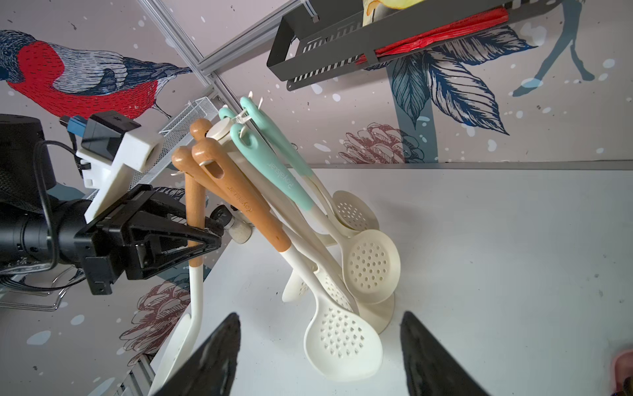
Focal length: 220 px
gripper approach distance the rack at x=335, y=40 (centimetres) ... 31.6
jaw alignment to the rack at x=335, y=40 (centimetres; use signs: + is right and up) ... 2.2, 13.1
